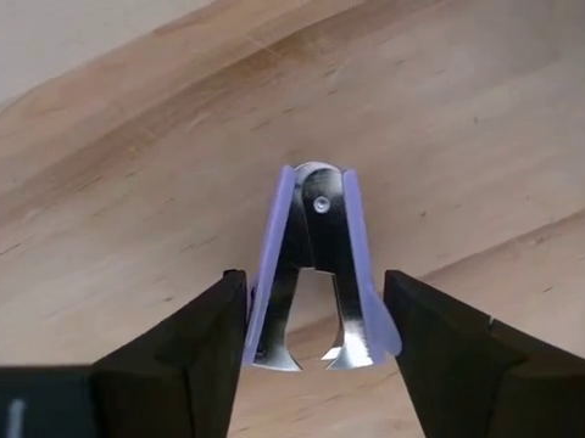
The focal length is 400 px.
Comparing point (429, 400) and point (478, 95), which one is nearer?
point (429, 400)

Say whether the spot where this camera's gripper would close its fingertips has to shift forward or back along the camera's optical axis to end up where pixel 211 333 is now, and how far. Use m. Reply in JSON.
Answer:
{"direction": "back", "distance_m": 0.040}

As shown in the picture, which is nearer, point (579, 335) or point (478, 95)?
point (478, 95)

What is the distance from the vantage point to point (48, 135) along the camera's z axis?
0.316 ft

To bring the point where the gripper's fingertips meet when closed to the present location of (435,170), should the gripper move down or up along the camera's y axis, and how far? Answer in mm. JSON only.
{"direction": "up", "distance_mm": 34}

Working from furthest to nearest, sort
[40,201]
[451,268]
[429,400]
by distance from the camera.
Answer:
[451,268] → [40,201] → [429,400]

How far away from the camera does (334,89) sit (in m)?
0.101

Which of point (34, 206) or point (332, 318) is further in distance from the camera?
point (332, 318)

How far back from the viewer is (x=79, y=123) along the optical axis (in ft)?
0.315

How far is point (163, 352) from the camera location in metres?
0.062

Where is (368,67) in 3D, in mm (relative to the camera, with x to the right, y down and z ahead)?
(19, -38, 100)

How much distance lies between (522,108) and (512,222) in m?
0.034

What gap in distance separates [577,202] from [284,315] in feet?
0.316

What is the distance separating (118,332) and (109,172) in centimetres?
5.0

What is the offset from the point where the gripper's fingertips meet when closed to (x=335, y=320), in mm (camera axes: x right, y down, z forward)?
(7, 12, 17)

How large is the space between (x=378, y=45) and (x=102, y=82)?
6.8cm

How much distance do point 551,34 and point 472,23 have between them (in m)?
0.022

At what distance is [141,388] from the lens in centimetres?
4.4

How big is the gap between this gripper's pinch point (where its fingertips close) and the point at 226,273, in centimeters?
2.7

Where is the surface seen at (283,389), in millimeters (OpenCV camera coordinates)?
(-3, 59, 135)

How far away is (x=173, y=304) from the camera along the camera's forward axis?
0.386ft

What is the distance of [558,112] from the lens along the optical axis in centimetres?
11.1

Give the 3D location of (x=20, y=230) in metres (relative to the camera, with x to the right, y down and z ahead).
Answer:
(-0.074, 0.003, 0.104)

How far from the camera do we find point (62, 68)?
0.300ft

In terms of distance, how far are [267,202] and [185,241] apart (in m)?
0.026

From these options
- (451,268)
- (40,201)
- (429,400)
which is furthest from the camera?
(451,268)

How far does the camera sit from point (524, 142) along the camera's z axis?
113 millimetres
